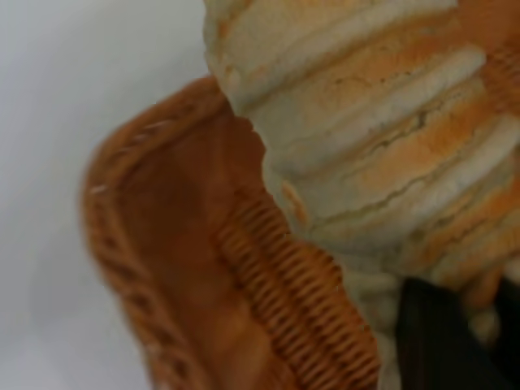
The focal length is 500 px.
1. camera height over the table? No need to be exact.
approx. 28cm
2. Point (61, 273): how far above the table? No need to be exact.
approx. 0cm
